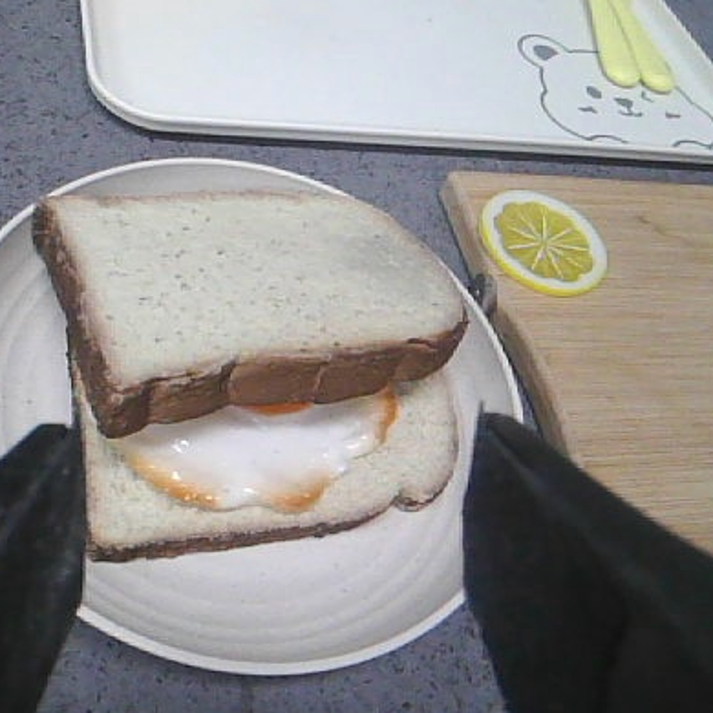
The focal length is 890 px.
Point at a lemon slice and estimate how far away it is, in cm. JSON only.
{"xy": [542, 244], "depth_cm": 39.3}
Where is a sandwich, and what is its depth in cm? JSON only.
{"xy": [253, 355], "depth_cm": 27.0}
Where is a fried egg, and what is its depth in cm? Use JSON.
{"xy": [260, 443], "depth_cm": 28.9}
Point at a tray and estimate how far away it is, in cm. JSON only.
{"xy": [419, 17], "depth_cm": 52.4}
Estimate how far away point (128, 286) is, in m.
0.287
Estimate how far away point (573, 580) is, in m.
0.086
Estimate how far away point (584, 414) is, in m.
0.341
